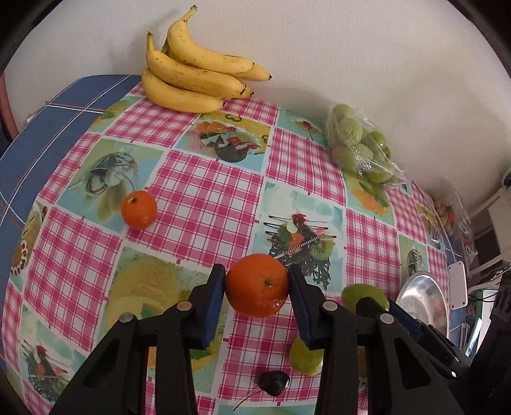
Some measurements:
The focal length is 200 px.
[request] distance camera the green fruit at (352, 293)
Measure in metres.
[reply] 0.156 m
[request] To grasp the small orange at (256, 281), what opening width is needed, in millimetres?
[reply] 36 mm
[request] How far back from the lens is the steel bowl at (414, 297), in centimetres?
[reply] 22.3 cm
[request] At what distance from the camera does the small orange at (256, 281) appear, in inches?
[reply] 4.0 in
